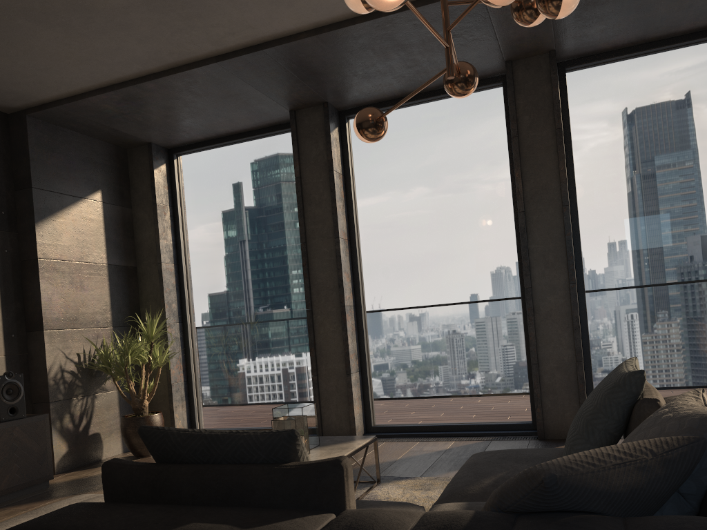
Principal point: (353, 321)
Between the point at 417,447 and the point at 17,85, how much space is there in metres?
4.16

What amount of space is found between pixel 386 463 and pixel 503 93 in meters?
3.17

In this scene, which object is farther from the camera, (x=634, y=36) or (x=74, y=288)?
(x=74, y=288)

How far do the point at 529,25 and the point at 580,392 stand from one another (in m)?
2.77

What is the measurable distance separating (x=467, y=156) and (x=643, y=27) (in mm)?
1567

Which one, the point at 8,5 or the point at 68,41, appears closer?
the point at 8,5

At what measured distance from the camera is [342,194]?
18.1 ft

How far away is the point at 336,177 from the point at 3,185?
2.77 meters

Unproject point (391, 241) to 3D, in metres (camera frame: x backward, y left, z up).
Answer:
(-5.50, -0.34, 0.71)

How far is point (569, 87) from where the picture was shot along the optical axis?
16.2 feet

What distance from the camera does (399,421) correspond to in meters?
5.51

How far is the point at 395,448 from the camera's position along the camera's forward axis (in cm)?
493

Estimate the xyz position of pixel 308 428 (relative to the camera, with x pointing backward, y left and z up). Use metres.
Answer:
(-3.57, 0.26, -0.63)

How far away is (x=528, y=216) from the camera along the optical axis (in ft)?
15.8

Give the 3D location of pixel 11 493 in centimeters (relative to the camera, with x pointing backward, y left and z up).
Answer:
(-433, 243, -122)

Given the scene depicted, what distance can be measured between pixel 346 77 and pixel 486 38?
1.13m

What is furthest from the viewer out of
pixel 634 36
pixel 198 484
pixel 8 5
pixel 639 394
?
pixel 634 36

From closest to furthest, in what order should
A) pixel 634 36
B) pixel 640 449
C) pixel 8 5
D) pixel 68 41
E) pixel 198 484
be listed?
pixel 640 449
pixel 198 484
pixel 8 5
pixel 68 41
pixel 634 36

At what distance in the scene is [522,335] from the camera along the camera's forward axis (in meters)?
5.12

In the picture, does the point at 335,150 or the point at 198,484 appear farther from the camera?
the point at 335,150

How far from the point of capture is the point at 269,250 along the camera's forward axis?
5.94 meters

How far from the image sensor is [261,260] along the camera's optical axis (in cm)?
598

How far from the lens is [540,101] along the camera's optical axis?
476cm
